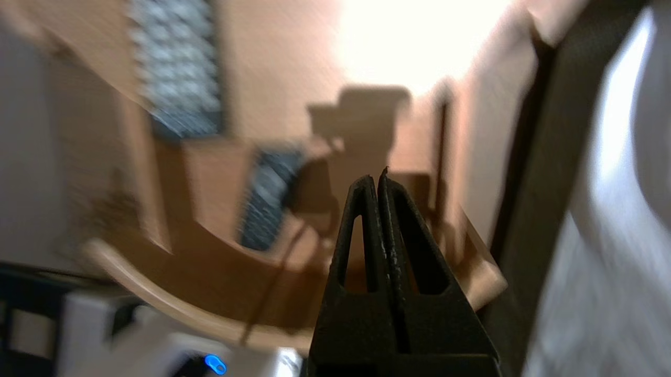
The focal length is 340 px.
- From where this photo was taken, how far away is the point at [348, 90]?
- Close to 23.7 cm.
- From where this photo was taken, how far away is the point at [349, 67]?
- Close to 23.3 cm.
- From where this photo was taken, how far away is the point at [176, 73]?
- Close to 23.3 cm.
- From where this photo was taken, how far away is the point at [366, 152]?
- Close to 33.4 cm.
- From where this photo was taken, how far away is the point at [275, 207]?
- Close to 35.6 cm.
